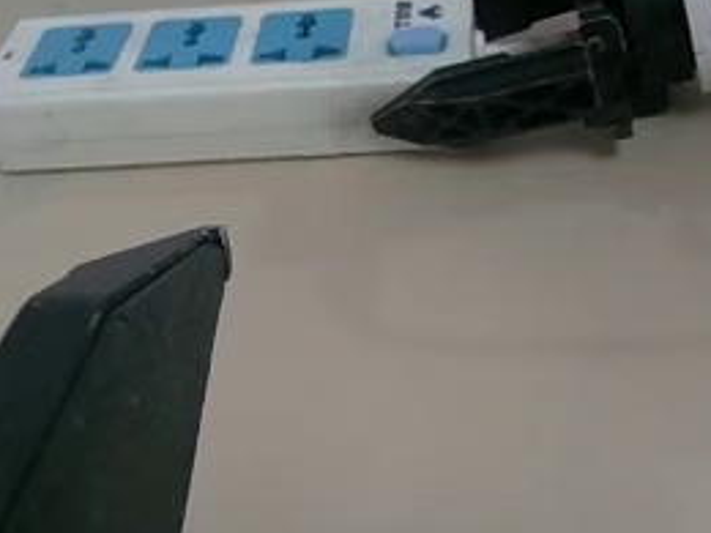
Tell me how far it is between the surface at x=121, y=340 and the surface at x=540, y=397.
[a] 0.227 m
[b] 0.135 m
a
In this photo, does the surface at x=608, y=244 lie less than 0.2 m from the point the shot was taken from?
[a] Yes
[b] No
b
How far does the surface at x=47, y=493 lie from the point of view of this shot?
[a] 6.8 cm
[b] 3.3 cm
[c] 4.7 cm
a
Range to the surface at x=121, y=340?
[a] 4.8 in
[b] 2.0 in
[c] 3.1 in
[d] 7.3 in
c
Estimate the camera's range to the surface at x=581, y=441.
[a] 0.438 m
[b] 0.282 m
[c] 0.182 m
b
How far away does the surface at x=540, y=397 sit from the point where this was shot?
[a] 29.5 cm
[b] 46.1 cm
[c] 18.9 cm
a
